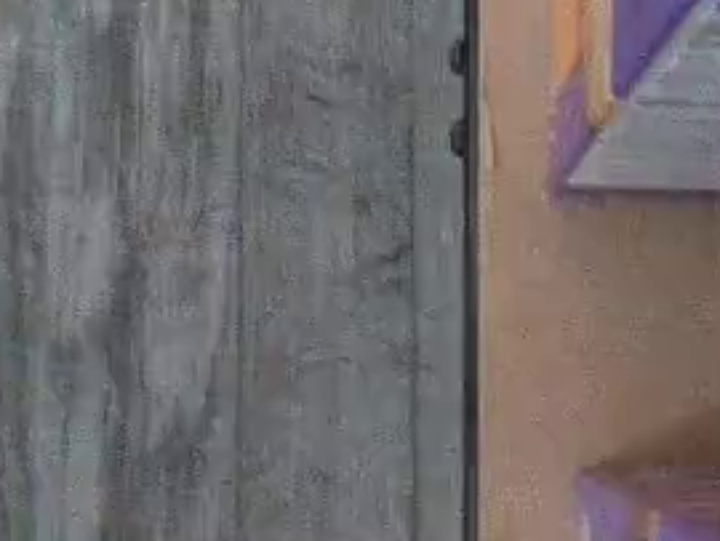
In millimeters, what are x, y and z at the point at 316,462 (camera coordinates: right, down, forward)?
(-12, 52, 435)

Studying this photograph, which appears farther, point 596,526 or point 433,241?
point 433,241

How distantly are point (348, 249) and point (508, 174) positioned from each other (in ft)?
0.261

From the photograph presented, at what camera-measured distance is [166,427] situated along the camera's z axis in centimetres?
43.7

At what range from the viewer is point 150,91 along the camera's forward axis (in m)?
0.444

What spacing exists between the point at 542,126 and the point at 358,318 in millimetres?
92

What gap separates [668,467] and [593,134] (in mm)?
110

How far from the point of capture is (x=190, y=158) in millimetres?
442

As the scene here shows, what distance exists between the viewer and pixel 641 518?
252 mm

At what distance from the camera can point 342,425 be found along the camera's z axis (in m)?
0.436

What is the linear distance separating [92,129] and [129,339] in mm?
58

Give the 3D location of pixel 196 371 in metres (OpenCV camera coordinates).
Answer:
(-0.044, 0.027, 0.438)

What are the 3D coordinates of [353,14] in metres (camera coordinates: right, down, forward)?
(-0.002, -0.071, 0.444)

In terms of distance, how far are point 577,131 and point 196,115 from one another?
6.75 inches

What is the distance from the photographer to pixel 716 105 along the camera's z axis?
0.790 ft

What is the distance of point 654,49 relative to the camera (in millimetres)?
204

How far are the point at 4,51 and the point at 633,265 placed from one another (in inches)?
7.34

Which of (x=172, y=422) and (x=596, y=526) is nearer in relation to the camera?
(x=596, y=526)

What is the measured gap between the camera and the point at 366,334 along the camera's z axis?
437 mm

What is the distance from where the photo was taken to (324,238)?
43.9cm
